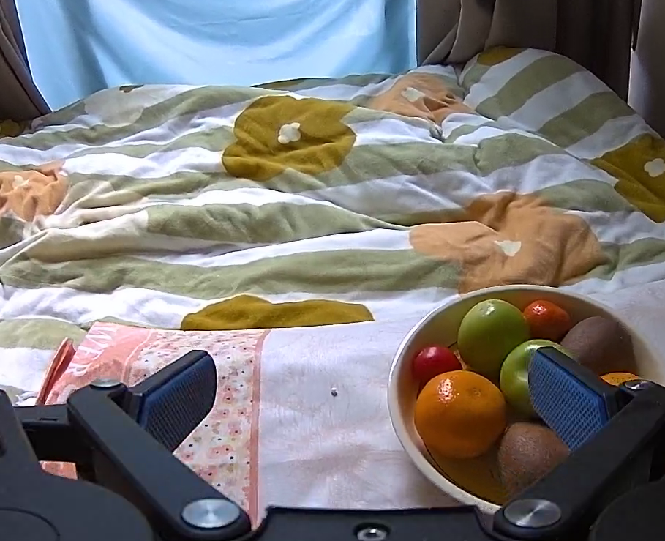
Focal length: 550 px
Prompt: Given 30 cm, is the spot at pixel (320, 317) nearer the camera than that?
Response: No

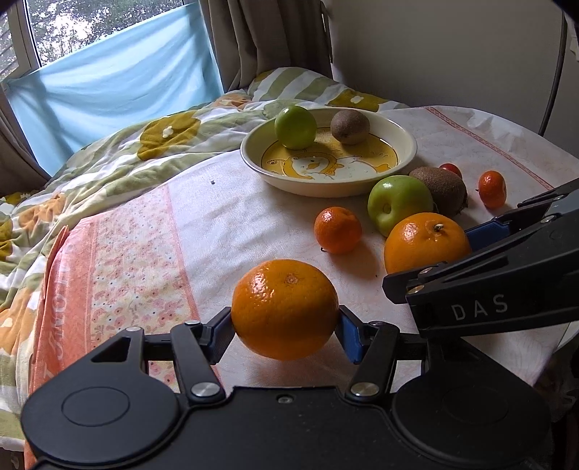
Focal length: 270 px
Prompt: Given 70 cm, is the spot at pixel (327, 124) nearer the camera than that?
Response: Yes

